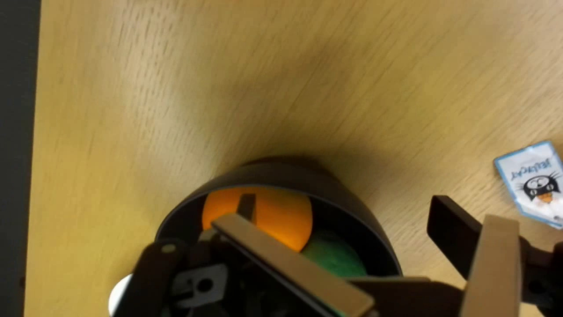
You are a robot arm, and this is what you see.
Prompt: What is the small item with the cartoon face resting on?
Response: It is resting on the light wooden surface.

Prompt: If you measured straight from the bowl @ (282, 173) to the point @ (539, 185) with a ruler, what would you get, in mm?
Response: Roughly 161 mm.

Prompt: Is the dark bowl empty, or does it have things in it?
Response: It has things in it

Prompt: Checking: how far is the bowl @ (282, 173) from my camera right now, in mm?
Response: It's about 197 mm away.

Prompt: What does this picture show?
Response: A gripper is over a dark bowl holding an orange object and a green object on a wooden surface, with a small white and blue item bearing a cartoon face off to the right.

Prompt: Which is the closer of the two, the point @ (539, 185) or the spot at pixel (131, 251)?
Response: The point @ (539, 185) is closest.

